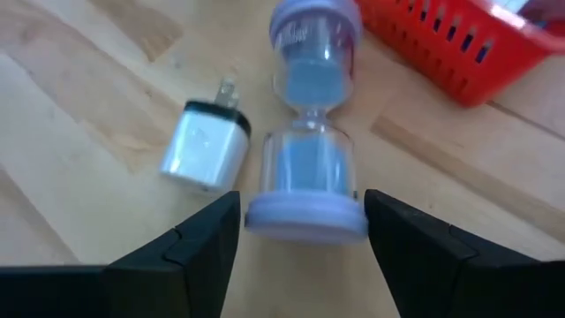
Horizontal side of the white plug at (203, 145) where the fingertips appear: right
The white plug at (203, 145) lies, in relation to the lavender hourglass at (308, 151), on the left side of it in the image.
